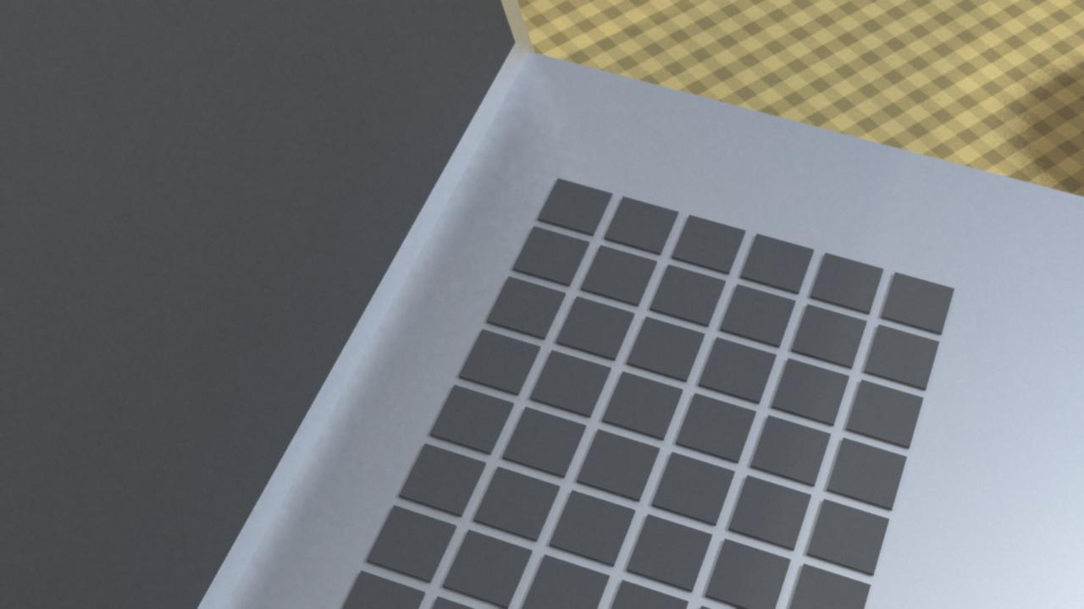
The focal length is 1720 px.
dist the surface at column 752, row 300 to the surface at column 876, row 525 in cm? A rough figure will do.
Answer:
7cm
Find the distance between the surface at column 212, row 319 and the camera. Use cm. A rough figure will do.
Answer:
38cm
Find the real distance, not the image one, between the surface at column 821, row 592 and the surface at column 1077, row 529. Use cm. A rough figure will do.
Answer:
7cm
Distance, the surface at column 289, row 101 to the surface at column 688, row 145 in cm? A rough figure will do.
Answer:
13cm
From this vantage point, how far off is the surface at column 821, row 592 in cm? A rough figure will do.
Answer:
39cm
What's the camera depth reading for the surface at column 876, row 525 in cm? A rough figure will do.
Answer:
41cm
